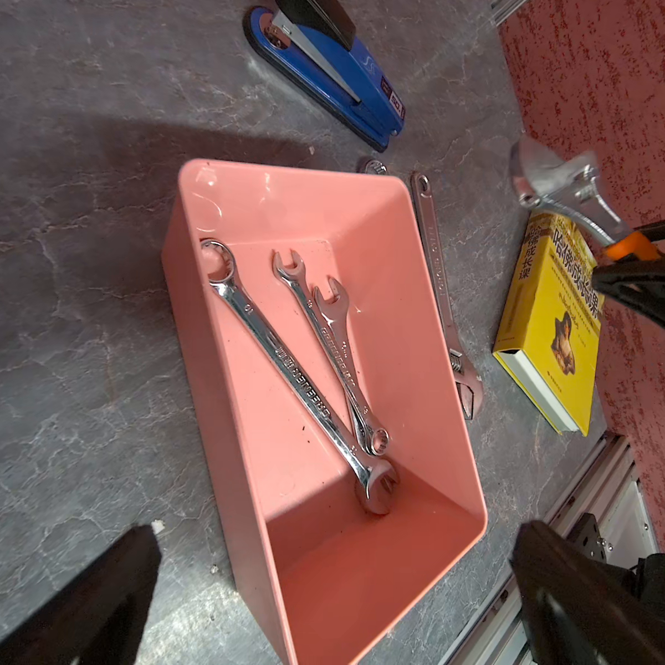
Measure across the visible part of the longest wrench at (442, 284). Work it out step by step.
True size: about 24.7 cm
Edges: (413, 172), (476, 413)
Size in pixels = sqrt((476 - 413)^2 + (413 - 172)^2) = 249 px
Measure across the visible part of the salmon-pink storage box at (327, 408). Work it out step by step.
True size: about 23.2 cm
Edges: (269, 166), (382, 634)
Size in pixels = sqrt((382 - 269)^2 + (634 - 166)^2) = 481 px
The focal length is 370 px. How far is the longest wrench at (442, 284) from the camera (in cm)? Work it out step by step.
Depth = focal length * true size / size in pixels = 370 * 24.7 / 249 = 36.7 cm
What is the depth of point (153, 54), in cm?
25.3
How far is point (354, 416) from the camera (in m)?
0.299
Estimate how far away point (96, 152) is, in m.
0.223
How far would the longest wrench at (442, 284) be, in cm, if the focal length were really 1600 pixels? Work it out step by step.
Depth = focal length * true size / size in pixels = 1600 * 24.7 / 249 = 158.7 cm
